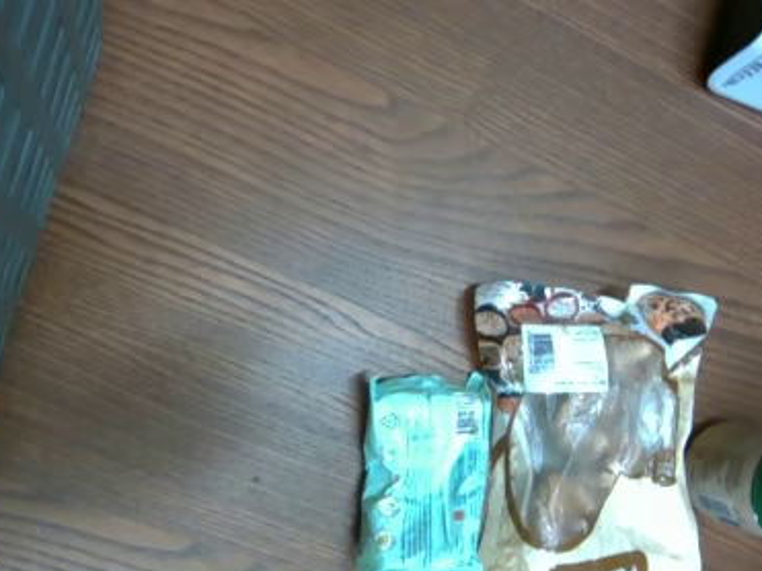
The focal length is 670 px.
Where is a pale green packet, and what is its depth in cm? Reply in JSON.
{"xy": [430, 413], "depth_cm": 38.2}
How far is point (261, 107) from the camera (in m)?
0.377
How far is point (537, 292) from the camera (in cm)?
39.2
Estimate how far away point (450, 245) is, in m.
0.404
